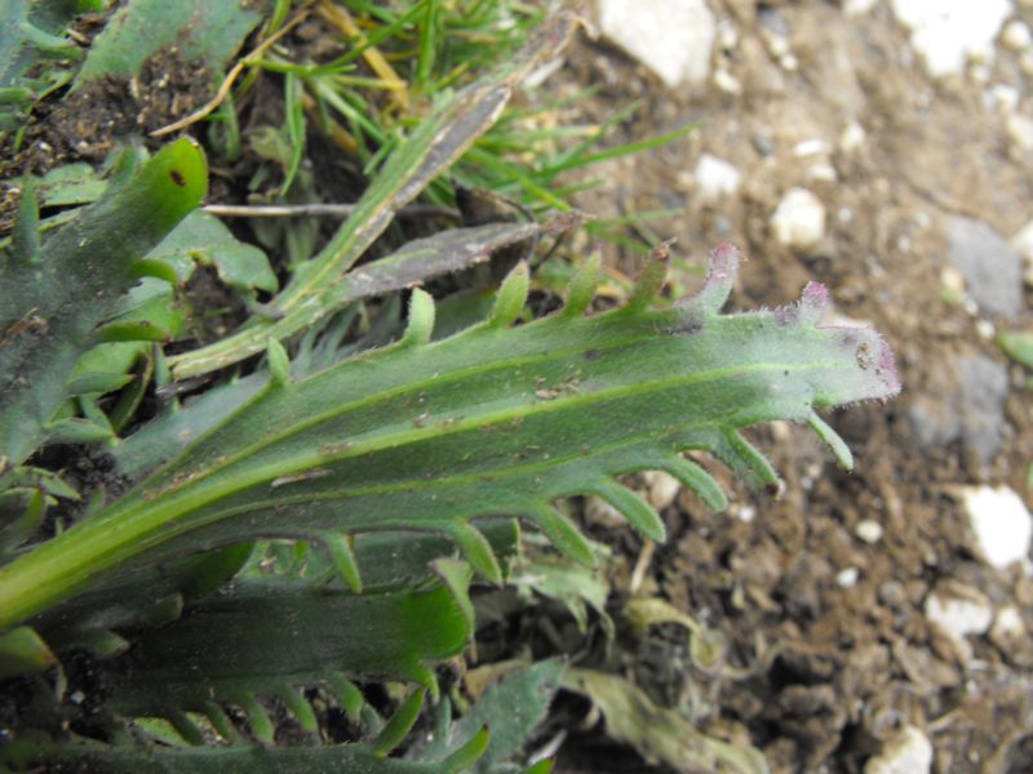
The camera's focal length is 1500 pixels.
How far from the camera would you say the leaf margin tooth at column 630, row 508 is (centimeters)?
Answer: Depth: 13.0 centimeters.
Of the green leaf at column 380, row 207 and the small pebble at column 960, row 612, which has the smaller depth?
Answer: Closer: the green leaf
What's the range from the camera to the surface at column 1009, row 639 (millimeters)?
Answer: It's about 205 millimeters away.
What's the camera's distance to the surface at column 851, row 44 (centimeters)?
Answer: 24.0 centimeters.
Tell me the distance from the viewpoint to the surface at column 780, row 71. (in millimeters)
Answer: Close to 232 millimeters.
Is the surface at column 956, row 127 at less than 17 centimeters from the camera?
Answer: Nope.
